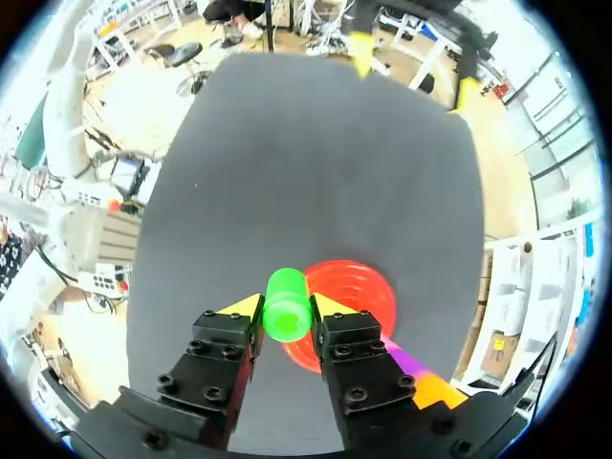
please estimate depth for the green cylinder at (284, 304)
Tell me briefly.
Close to 9.0 cm.
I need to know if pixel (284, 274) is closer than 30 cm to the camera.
yes
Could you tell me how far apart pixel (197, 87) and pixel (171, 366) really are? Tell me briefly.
Somewhere around 173.4 cm.
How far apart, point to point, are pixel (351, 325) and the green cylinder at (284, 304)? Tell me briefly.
3.3 cm
